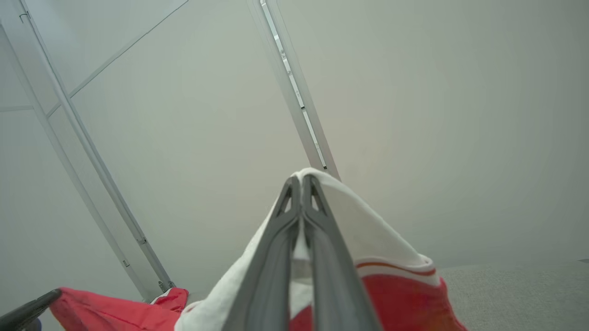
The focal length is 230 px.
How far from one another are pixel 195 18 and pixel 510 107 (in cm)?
92.8

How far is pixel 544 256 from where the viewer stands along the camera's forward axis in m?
0.62

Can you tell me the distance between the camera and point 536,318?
0.30 m

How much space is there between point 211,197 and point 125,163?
0.42 m

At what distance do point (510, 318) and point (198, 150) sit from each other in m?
0.91

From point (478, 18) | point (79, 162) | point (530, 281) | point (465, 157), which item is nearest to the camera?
point (530, 281)

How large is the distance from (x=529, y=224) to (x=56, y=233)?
164.5cm

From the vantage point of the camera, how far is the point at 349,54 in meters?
0.64

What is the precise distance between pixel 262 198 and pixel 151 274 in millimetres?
768

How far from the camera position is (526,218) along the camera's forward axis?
617 millimetres

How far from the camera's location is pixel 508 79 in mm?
544

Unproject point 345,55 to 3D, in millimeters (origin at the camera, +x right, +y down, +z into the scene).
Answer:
(147, -310, 639)

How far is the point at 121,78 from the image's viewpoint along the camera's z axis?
0.83 metres

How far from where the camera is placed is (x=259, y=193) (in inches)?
33.28

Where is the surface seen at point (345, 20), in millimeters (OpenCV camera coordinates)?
(141, -396, 613)

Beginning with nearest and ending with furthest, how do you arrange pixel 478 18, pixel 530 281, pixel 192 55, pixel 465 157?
1. pixel 530 281
2. pixel 478 18
3. pixel 465 157
4. pixel 192 55

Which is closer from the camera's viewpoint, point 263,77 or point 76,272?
point 263,77

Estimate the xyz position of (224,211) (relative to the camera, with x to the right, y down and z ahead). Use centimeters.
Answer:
(-28.0, 18.7, 91.4)

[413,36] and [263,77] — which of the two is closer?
[413,36]

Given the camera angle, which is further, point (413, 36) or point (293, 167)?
point (293, 167)

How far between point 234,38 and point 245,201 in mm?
559

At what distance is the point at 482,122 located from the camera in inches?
23.18

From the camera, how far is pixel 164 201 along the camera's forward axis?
0.97 meters
